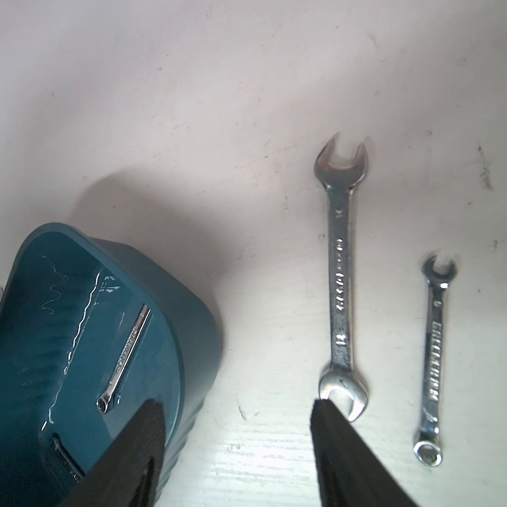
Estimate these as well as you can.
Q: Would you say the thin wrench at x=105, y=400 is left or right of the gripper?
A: I'm going with left.
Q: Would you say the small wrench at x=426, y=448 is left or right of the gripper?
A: I'm going with right.
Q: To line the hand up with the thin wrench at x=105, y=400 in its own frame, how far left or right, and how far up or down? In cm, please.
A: The gripper should go 11.1 centimeters left and 12.4 centimeters down.
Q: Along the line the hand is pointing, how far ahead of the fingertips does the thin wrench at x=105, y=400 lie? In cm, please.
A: 9.8 centimeters more.
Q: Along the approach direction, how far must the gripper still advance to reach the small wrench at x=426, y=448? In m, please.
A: Close to 0.027 meters.
